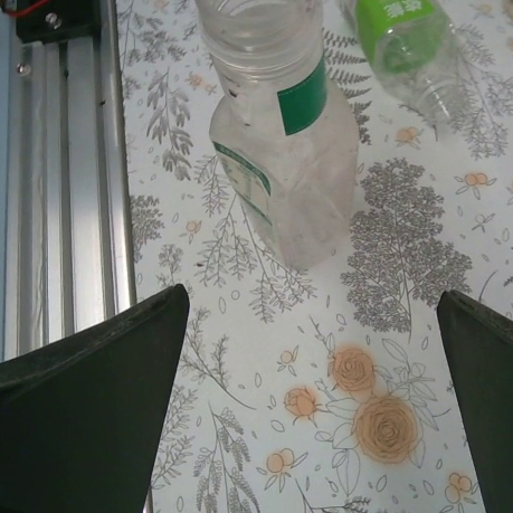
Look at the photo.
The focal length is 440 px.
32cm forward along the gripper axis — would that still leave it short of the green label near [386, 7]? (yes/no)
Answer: No.
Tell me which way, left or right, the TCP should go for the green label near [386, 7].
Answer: right
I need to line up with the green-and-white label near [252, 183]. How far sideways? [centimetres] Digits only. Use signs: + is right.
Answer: -3.0
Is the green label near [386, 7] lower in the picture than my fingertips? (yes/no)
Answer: No.
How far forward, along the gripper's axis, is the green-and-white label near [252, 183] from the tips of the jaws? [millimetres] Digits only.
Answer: 76
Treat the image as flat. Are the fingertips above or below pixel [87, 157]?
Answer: Below.
